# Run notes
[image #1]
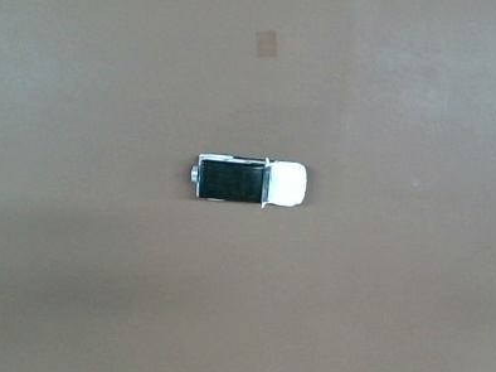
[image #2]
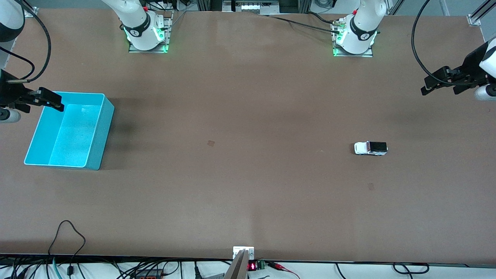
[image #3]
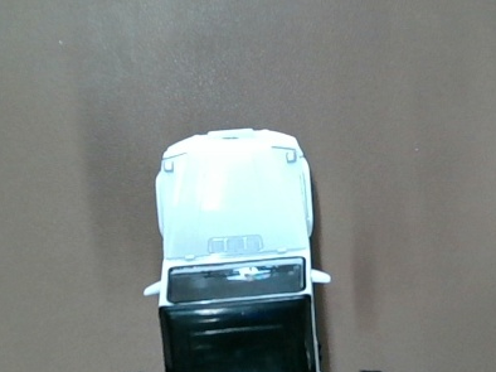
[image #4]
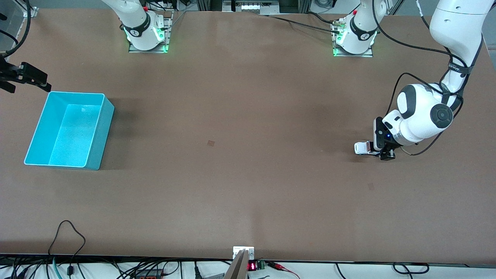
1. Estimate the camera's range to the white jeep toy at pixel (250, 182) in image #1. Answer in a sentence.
It's 54cm away.
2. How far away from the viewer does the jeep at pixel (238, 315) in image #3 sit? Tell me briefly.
Close to 14cm.
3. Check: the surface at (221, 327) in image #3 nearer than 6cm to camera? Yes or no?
no
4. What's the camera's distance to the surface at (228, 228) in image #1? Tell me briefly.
60cm from the camera.
